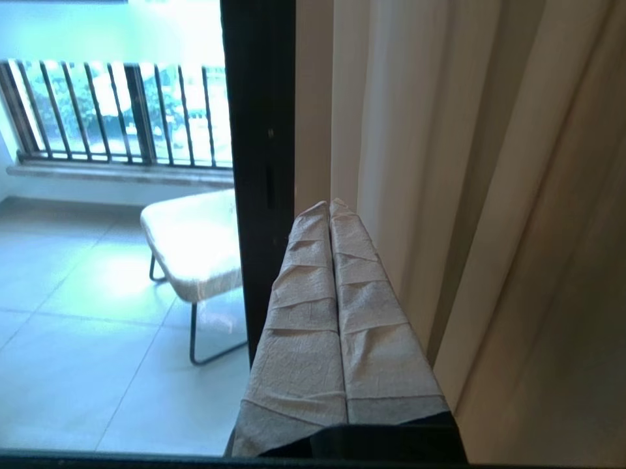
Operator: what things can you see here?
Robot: gripper fingers, curtain, black frame, padded seat, railing, tiled floor, greenery
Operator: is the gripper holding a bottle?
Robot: no, it isn't holding one
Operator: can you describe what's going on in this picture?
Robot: the camera is looking through glass onto a bright, tiled balcony with a pale cushioned seat and a dark railing. on the right, a beige curtain hangs beside a black frame. two gripper fingers wrapped in wrinkled, light-coloured material point forward from the bottom.
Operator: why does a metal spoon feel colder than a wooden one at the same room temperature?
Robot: metal conducts heat away from your hand faster than wood does.
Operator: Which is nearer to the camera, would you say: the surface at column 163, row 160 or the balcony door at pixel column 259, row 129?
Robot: the balcony door at pixel column 259, row 129
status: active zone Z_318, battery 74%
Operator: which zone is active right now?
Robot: the active zone is Z_318.
